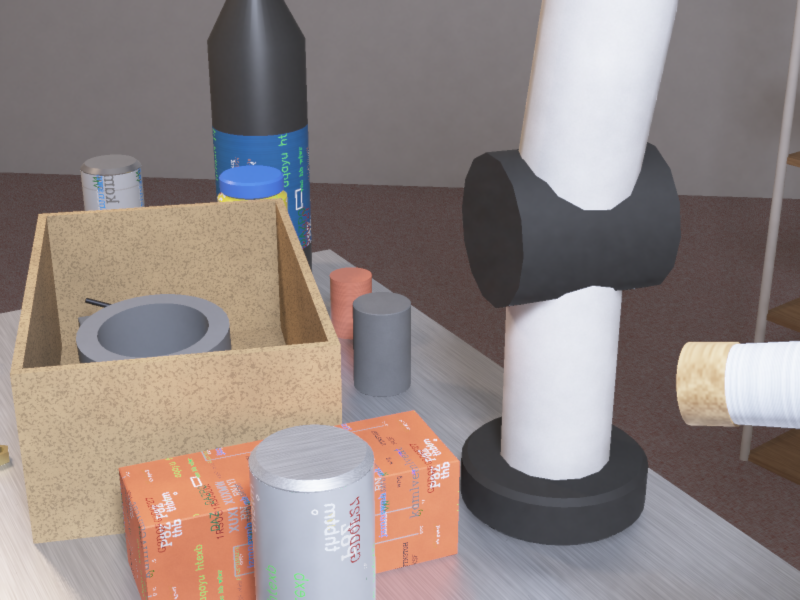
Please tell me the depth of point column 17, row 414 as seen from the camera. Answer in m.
roughly 0.74 m
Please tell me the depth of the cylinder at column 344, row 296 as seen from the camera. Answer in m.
roughly 1.04 m
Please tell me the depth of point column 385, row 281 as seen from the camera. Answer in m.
roughly 3.18 m
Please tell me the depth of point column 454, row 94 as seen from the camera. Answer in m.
roughly 3.80 m
